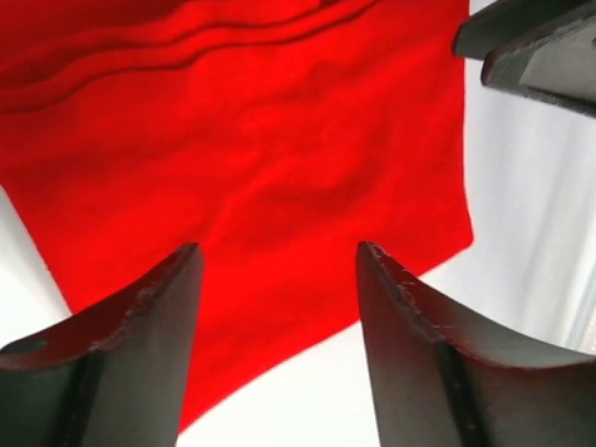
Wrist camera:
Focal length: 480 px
* **the red cloth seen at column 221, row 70 ahead of fingertips along the gripper's pointing direction:** 6.8 centimetres
* **the red cloth left or right of hand:** left
